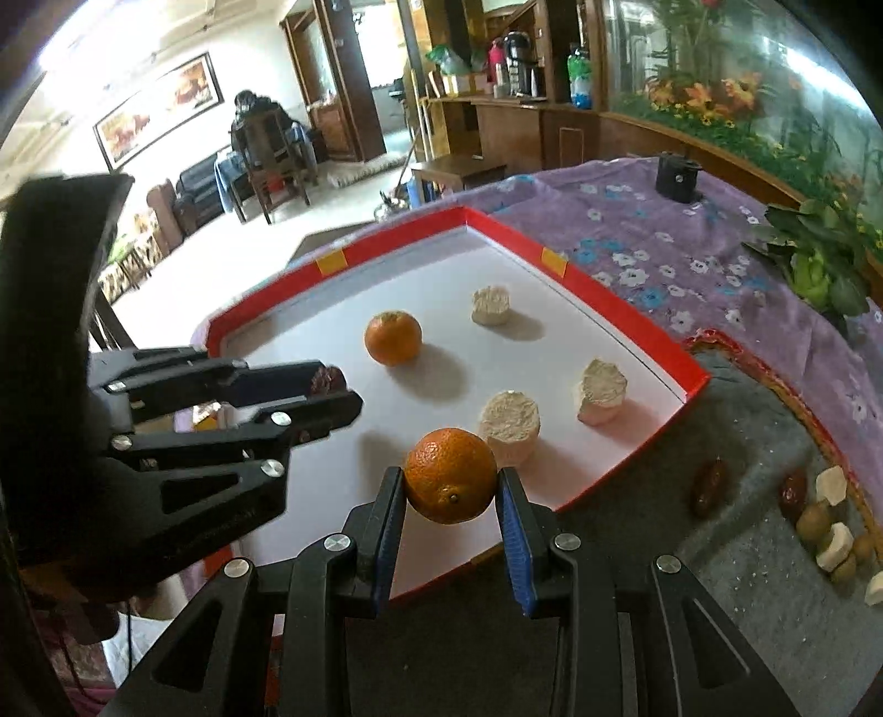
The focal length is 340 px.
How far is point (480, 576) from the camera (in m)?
0.129
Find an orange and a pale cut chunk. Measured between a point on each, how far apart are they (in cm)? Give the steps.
Orange: pixel (452, 466), depth ≈ 10.7 cm
Pale cut chunk: pixel (510, 417), depth ≈ 14.0 cm
Offset across the image ≈ 2.8 cm
Depth offset = 14.0 - 10.7 = 3.3 cm
Total distance = √(offset across the image² + depth offset²) = √(2.8² + 3.3²) = 4.3 cm
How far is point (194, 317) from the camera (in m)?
1.702
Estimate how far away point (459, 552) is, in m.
0.136
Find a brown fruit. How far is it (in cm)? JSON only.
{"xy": [712, 479], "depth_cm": 12.5}
